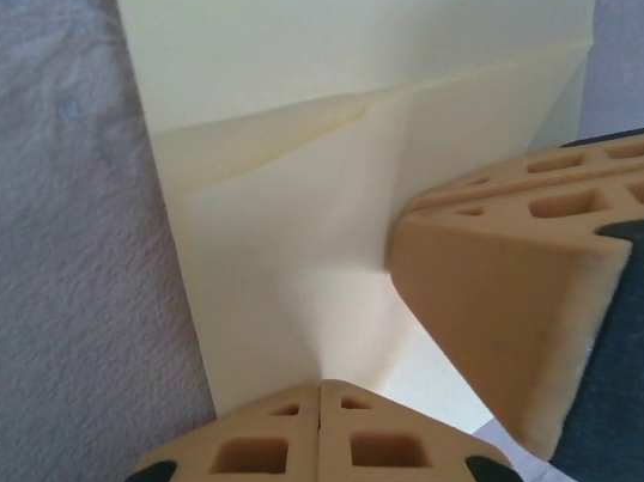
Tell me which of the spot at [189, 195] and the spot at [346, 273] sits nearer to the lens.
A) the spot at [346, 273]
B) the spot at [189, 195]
B) the spot at [189, 195]
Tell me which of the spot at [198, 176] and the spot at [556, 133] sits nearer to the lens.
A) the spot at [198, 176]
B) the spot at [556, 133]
A) the spot at [198, 176]
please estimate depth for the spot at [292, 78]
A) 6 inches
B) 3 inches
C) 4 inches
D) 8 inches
B) 3 inches
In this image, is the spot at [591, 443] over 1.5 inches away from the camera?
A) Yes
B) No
A) Yes
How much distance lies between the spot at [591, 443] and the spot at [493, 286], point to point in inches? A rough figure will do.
1 inch
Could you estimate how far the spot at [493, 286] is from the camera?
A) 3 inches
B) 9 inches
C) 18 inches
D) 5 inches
A) 3 inches
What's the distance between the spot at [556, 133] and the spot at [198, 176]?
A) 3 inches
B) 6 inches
A) 3 inches
